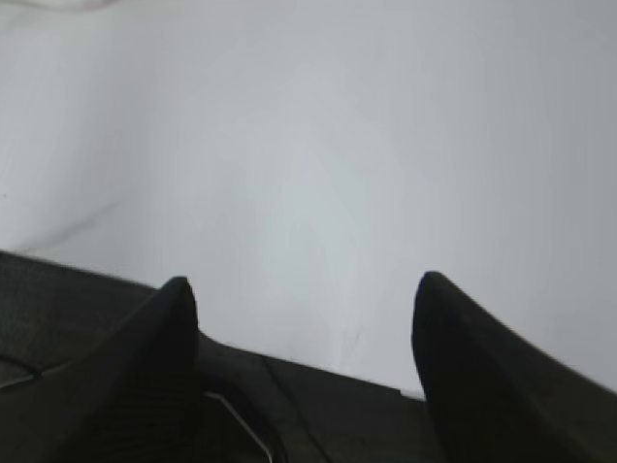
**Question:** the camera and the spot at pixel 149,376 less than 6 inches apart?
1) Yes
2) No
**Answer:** 1

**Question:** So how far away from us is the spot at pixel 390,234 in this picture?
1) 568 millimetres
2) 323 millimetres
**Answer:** 2

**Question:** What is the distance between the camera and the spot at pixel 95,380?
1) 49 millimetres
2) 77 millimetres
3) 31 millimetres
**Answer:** 2

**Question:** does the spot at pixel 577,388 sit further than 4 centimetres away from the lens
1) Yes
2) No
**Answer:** 1

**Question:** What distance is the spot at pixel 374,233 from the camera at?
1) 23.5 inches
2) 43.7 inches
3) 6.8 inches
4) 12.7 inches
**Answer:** 4

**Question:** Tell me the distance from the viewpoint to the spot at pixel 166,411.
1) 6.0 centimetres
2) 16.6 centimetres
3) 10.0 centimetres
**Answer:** 3

